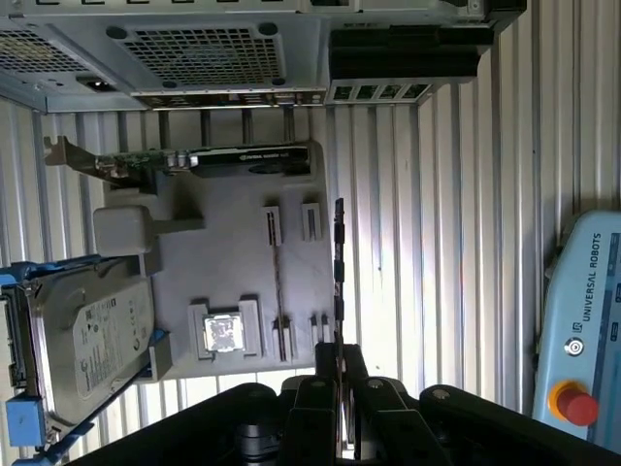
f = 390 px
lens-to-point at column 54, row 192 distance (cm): 35.9
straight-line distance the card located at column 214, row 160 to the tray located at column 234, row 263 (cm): 11.4
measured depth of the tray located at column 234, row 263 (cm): 36.3
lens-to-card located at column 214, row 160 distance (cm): 28.4
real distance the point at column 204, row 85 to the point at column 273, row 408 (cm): 25.5
